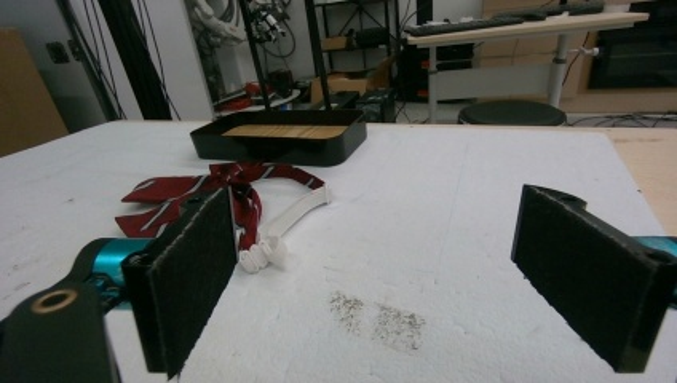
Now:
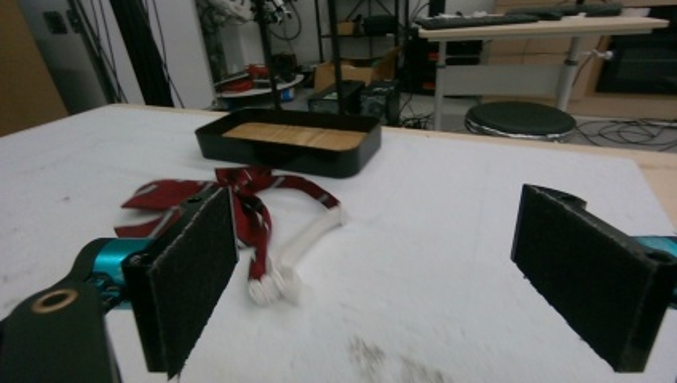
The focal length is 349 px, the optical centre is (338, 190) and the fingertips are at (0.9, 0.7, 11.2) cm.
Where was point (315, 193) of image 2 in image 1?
[302, 179]
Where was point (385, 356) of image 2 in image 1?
[363, 305]
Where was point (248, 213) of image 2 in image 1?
[239, 198]
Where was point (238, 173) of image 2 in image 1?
[231, 166]
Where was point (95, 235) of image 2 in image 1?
[96, 232]
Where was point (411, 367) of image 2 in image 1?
[386, 312]
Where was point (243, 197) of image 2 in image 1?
[235, 184]
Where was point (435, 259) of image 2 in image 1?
[412, 225]
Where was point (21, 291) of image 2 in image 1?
[29, 278]
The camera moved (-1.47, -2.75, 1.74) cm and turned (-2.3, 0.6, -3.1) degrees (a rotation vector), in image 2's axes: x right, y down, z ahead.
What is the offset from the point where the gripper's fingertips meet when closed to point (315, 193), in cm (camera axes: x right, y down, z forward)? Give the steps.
Same point in image 1: (302, 179)
Lens distortion: small
With the camera's turn undone = (302, 179) rotated by (2.3, -0.6, 3.1) degrees = (299, 163)
Disparity in y = 163 - 193 = -30 px
Pixels from centre = 163 - 190 = -27 px
Depth = (focal length × move down - pixels from centre × move ahead) / disparity = (349 × (-2.75) - (-27) × 1.74) / (-30) = (-959.75 - (-46.98)) / (-30) = -912.77 / (-30) = 30.4 cm
Right of the camera = (x - centre x) × depth / focal length = (315 - 338) × 30.4 / 349 = -2.0 cm
Down from the camera = (y - centre y) × depth / focal length = (193 - 190) × 30.4 / 349 = 0.3 cm
Offset = (right, down, depth) - fingertips = (-2.0, 0.3, 30.4) - (0.9, 0.7, 11.2) = (-2.9, -0.4, 19.2) cm
Would closing now pinch that exact spot? no
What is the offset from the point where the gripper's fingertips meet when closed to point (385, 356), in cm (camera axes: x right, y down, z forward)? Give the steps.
Same point in image 1: (363, 305)
Lens distortion: small
With the camera's turn undone = (363, 305) rotated by (2.3, -0.6, 3.1) degrees = (353, 291)
Disparity in y = 291 - 356 = -65 px
Pixels from centre = 291 - 190 = 101 px
Depth = (focal length × move down - pixels from centre × move ahead) / disparity = (349 × (-2.75) - 101 × 1.74) / (-65) = (-959.75 - 175.74) / (-65) = -1135.49 / (-65) = 17.5 cm
Right of the camera = (x - centre x) × depth / focal length = (385 - 338) × 17.5 / 349 = 2.4 cm
Down from the camera = (y - centre y) × depth / focal length = (356 - 190) × 17.5 / 349 = 8.3 cm
Offset = (right, down, depth) - fingertips = (2.4, 8.3, 17.5) - (0.9, 0.7, 11.2) = (1.5, 7.6, 6.3) cm
Would closing now pinch that exact spot? no
